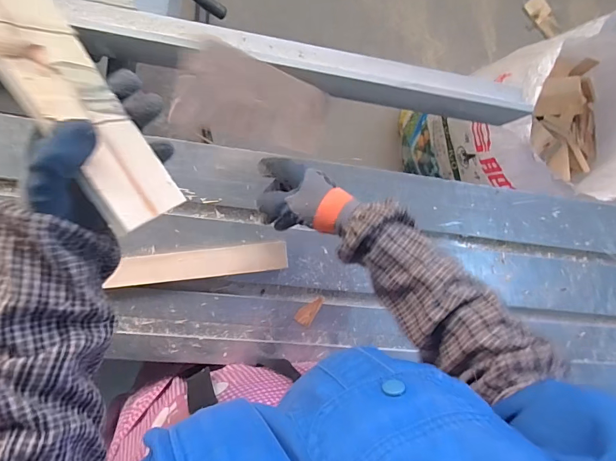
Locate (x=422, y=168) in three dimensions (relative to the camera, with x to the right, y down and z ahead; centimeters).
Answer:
(33.5, -18.2, 115.2)

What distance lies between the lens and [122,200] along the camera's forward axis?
11.72 inches

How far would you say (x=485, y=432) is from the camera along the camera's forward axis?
0.220 meters

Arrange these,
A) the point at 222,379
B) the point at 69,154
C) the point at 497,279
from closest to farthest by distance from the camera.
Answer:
the point at 69,154 → the point at 222,379 → the point at 497,279

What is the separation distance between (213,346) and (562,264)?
586mm

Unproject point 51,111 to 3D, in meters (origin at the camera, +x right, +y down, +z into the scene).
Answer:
(-0.179, -0.084, 0.276)

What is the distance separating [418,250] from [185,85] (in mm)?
291

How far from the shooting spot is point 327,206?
1.443ft

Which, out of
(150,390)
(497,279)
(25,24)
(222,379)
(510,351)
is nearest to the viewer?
(25,24)

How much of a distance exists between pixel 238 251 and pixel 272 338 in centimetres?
13.9

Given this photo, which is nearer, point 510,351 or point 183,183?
point 510,351

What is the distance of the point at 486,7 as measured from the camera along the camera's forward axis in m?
1.476

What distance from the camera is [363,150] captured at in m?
1.506

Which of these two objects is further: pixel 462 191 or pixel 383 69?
pixel 462 191

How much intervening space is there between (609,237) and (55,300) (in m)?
0.810

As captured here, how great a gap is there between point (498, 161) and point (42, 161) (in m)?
0.799

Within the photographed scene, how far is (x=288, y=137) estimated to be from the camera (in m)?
0.525

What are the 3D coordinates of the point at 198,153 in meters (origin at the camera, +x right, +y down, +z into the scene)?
(-0.152, -0.108, 0.548)

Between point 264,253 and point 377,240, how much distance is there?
204mm

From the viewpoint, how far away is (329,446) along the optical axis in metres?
0.225

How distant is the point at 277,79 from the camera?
0.466 meters

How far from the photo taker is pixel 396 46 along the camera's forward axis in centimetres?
143.1

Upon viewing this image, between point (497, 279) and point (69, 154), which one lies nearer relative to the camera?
point (69, 154)
